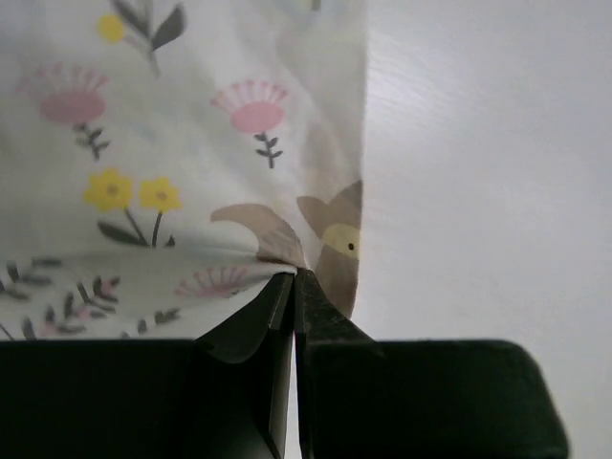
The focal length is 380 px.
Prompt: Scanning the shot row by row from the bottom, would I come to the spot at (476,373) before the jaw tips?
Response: yes

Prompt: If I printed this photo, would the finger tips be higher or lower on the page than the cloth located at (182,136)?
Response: lower

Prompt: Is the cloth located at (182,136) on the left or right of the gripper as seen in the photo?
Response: left

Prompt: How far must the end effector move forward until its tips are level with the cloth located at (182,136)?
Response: about 0.9 in

